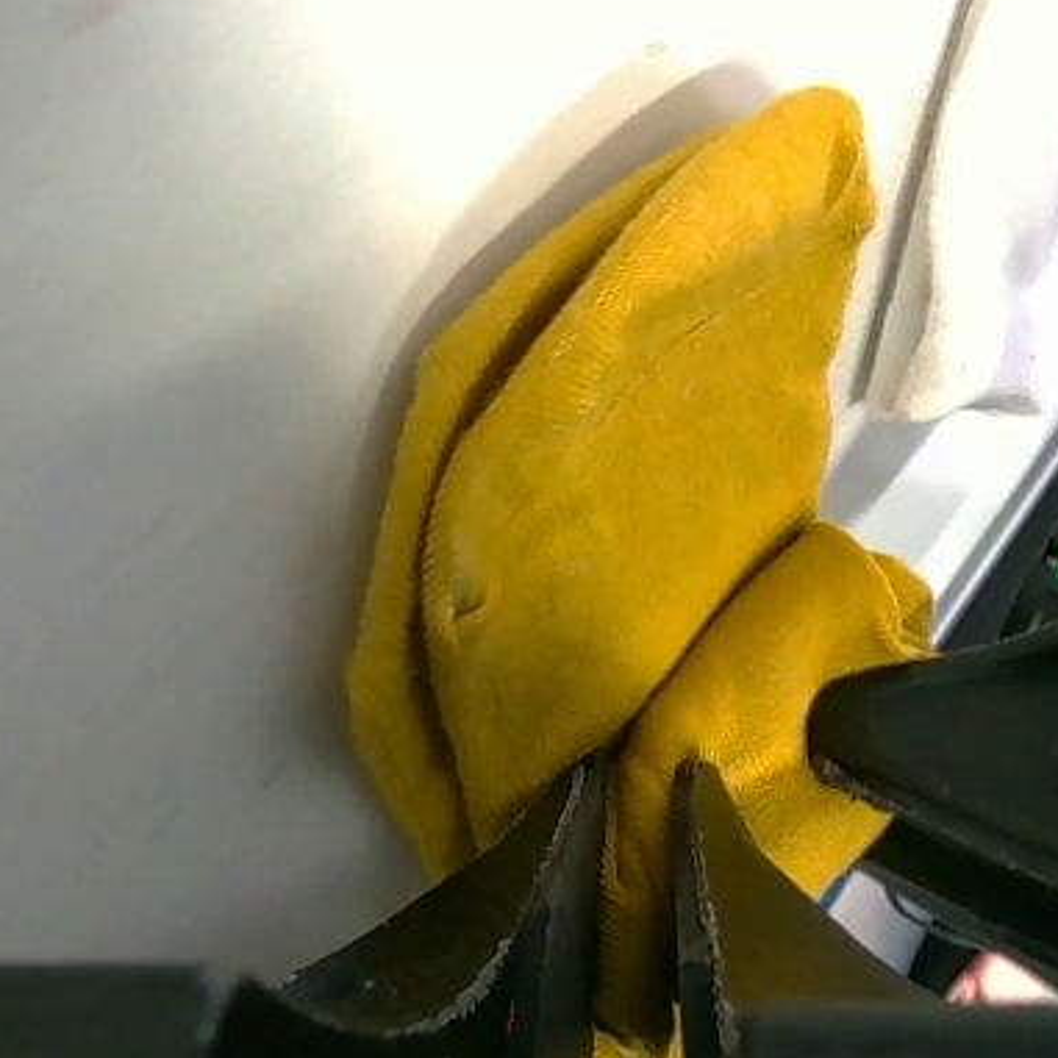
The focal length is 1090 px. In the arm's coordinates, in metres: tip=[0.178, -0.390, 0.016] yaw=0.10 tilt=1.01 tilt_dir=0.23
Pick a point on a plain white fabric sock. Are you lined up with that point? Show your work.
Plain white fabric sock: pixel (1053, 48)
Where the gripper would land if lowered straight down: (585, 752)
Gap right in the image ~ 0.123 m
Gap up in the image ~ 0.064 m
Image right, in the arm's axes = (cos(yaw), sin(yaw)) = (cos(0.10), sin(0.10)) = (0.995, 0.100)
Image up, in the arm's axes = (-sin(yaw), cos(yaw)) = (-0.100, 0.995)
Move = gap right * image right + gap up * image up = 0.123 * (0.995, 0.100) + 0.064 * (-0.100, 0.995) = (0.116, 0.076) m
New position = tip + move = (0.178, -0.390) + (0.116, 0.076) = (0.294, -0.314) m
Length of the move = sqrt(0.116**2 + 0.076**2) = 0.139 m
Lined up (within 0.02 m)? 0.139 >= 0.02, so no
